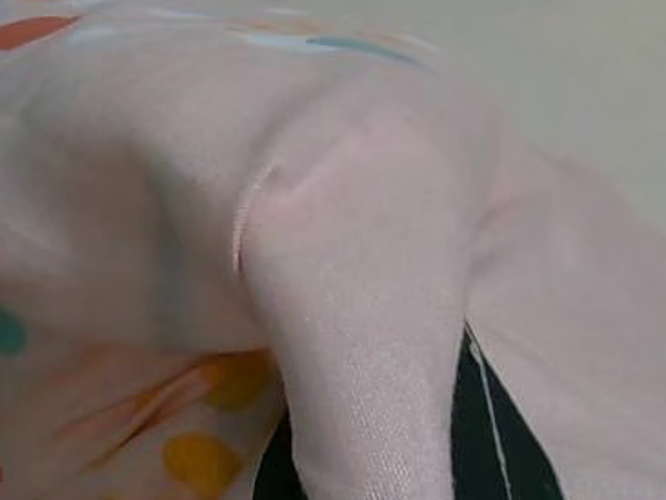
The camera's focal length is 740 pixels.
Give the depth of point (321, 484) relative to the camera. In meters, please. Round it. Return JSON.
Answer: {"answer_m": 0.07}
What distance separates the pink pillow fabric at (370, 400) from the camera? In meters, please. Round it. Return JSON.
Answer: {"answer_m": 0.07}
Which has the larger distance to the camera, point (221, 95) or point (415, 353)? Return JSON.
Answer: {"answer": "point (221, 95)"}
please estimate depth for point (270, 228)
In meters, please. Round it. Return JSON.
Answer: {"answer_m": 0.07}
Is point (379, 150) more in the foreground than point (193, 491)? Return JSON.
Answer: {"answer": true}
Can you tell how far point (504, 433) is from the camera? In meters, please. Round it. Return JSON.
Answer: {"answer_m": 0.07}
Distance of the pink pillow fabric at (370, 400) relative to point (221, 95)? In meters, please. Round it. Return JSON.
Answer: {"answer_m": 0.05}
